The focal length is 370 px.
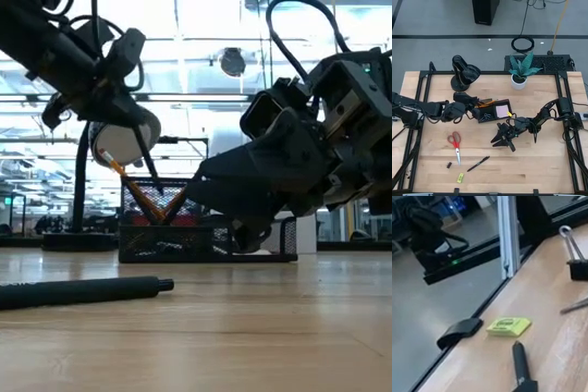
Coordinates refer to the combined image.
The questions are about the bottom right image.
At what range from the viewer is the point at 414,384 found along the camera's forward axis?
36.9 cm

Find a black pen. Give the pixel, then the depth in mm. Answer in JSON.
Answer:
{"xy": [520, 364], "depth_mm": 264}

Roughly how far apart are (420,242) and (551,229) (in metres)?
0.265

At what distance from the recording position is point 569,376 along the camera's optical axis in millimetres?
229

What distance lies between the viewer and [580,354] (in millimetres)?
245

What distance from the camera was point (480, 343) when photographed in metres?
0.361

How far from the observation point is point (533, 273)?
1.501 ft

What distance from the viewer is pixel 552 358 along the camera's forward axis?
10.24 inches

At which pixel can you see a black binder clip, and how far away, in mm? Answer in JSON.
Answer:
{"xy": [576, 265], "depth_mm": 352}

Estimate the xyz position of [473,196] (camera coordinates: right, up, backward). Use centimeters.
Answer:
(-19.8, 133.7, -526.2)

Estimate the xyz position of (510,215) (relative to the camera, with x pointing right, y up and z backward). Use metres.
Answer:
(0.032, 0.110, -0.527)

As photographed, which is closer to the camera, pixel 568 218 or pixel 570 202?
pixel 568 218

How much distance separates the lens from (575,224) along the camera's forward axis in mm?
530

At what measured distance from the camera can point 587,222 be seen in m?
0.519

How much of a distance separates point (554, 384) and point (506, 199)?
1.169ft

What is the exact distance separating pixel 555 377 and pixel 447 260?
0.506 metres

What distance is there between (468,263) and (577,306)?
1.302 ft
